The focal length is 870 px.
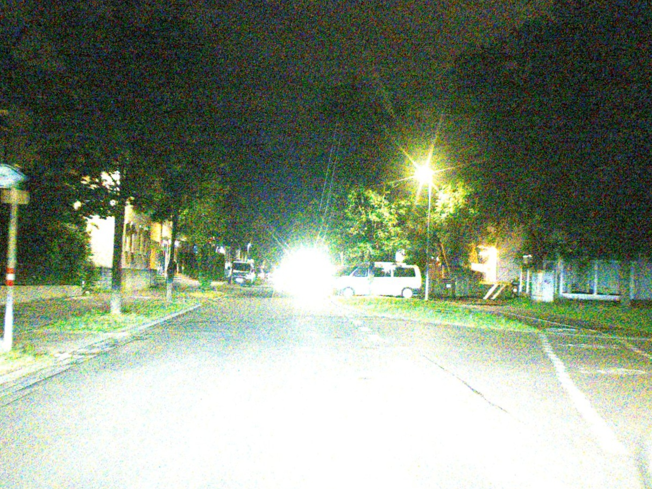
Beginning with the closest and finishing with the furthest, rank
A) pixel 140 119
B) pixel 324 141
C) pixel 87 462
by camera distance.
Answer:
pixel 87 462 → pixel 140 119 → pixel 324 141

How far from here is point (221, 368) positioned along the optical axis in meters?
13.3

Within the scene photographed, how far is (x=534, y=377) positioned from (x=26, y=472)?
27.2 feet

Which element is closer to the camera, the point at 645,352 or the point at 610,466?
the point at 610,466

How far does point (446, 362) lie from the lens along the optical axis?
1470cm

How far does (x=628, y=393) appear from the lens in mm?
11215

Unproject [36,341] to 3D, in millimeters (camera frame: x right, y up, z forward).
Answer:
(-5501, -1762, 16416)

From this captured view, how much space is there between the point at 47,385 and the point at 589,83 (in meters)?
25.9

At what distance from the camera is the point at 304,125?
47438mm

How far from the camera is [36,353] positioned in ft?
46.8

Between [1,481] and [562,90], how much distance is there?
92.6 feet

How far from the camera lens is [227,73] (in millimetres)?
25074

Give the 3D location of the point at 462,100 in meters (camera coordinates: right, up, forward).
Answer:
(6.67, 6.71, 42.69)

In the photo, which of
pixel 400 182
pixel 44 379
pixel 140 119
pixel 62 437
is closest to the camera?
pixel 62 437

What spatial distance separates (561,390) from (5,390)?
7090 millimetres

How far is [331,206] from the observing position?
4911 centimetres

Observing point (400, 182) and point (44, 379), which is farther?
point (400, 182)

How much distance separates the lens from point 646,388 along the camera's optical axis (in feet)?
38.1

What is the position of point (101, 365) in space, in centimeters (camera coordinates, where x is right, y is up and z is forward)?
(-349, -180, 1350)

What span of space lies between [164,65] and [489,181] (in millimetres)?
23810

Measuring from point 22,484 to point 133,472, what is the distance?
82 centimetres

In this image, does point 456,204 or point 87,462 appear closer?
point 87,462

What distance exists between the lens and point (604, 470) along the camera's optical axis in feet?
22.4
